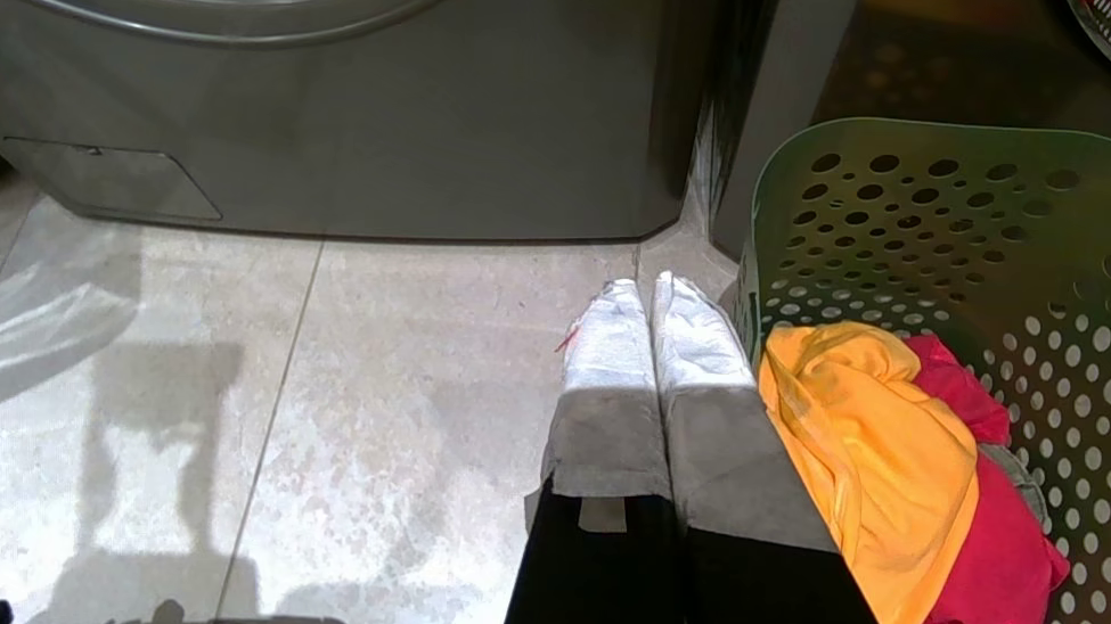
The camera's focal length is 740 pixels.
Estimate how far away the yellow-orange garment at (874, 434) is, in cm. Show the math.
True size ≈ 20.5 cm
Endpoints: (818, 327), (948, 573)
Size in the image = √((948 - 818)² + (573 - 327)²) = 278 px
Distance = focal length · true size / size in the image = 740 · 20.5 / 278 = 54.6 cm
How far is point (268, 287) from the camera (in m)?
0.77
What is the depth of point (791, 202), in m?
0.53
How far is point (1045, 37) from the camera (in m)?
0.45
